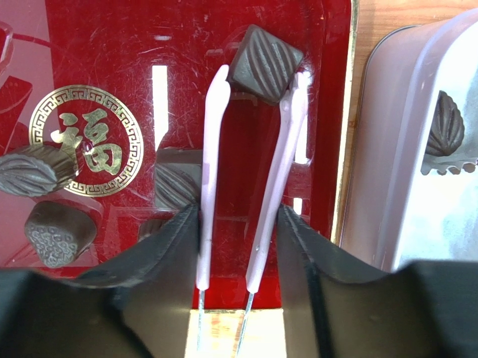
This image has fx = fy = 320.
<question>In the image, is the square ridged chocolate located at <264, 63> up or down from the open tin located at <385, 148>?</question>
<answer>Up</answer>
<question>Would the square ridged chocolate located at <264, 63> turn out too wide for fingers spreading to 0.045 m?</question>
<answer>Nope</answer>
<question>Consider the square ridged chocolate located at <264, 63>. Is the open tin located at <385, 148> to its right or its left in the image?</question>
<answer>Right</answer>
